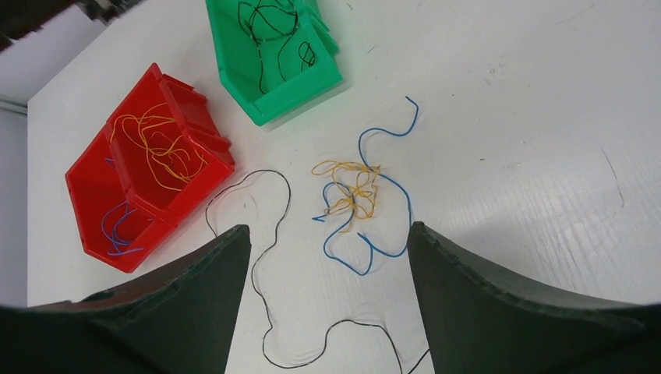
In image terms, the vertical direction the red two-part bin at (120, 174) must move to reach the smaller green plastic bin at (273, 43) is up.
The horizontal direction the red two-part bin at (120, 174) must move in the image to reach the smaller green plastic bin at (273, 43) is right.
